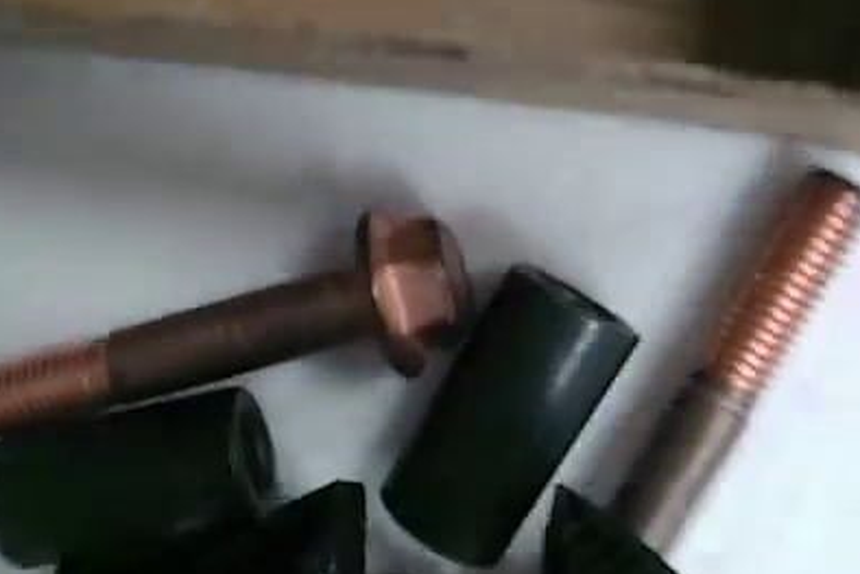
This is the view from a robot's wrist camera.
**Along its longest axis, how long is the smooth black cylindrical sleeve? (Unit: millimetres) Format: JSON**
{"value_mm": 39}

**width of the smooth black cylindrical sleeve? (Unit: millimetres) Format: JSON**
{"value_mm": 19}

**Quick check: how far is the smooth black cylindrical sleeve seen at (505, 411) from the copper bolts seen at (177, 345)? (Unit: millimetres) Format: JSON**
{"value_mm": 46}

